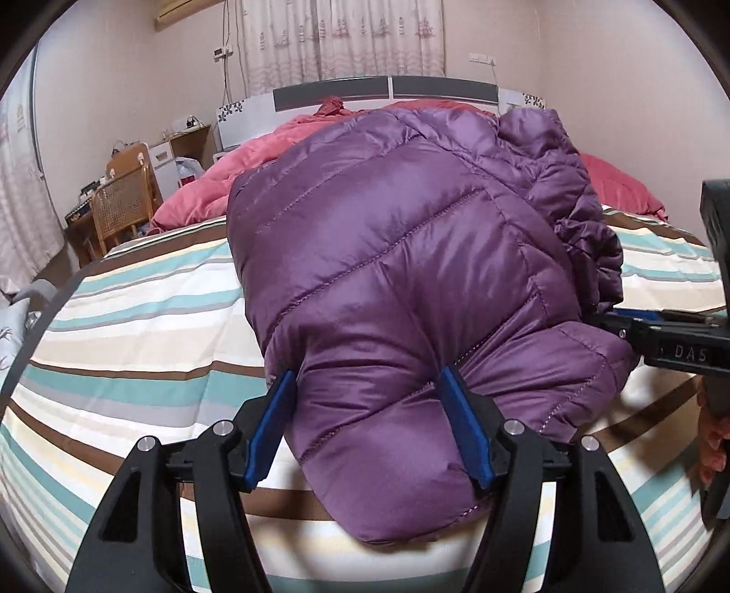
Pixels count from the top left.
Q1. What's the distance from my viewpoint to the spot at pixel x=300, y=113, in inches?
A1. 70.6 in

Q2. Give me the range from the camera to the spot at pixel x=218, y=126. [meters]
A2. 1.797 m

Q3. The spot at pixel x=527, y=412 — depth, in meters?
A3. 0.097 m

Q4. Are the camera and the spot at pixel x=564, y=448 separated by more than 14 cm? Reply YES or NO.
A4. NO

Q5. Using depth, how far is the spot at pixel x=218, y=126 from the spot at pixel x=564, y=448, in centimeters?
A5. 268.3 cm

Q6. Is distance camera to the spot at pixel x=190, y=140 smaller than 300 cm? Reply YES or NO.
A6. YES

